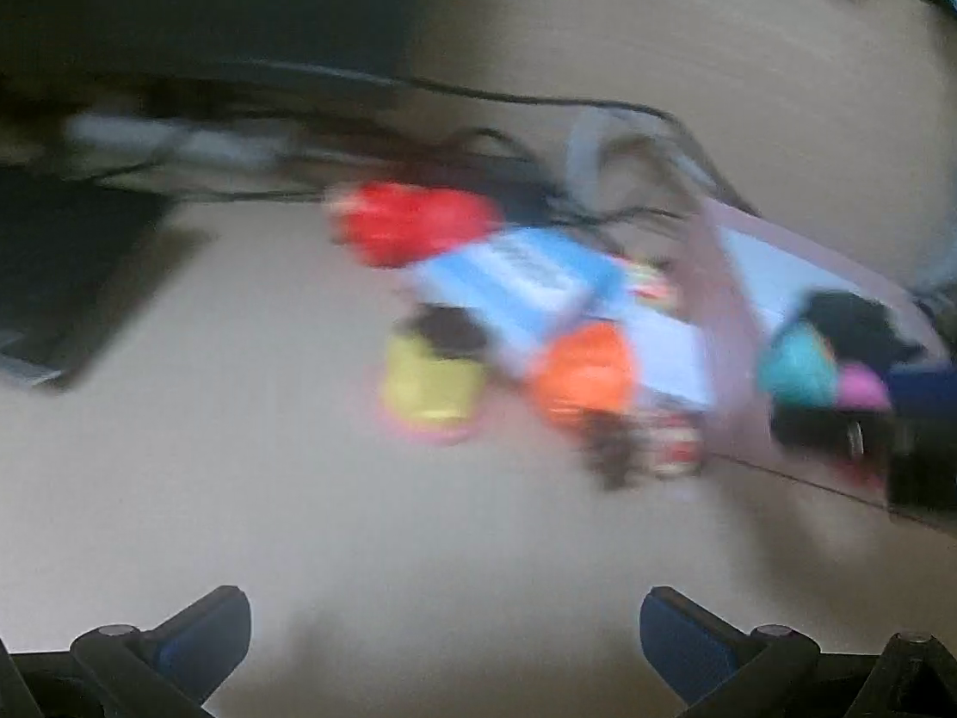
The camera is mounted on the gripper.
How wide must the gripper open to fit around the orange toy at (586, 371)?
1.5 inches
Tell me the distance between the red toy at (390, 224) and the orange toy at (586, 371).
5.3 inches
